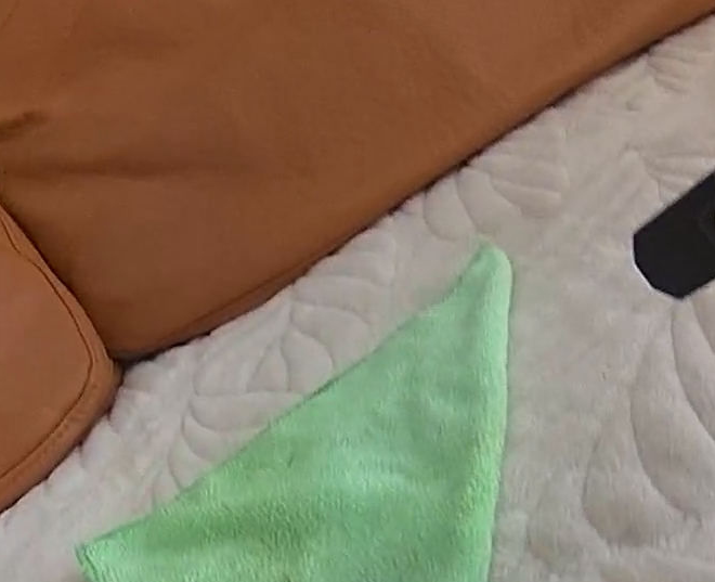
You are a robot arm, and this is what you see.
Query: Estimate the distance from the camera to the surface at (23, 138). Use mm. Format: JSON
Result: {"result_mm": 500}
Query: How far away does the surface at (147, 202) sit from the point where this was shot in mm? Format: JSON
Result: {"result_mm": 492}
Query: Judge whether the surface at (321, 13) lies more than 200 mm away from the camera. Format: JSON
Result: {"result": true}
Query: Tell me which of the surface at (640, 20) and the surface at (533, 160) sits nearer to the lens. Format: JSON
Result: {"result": "surface at (533, 160)"}
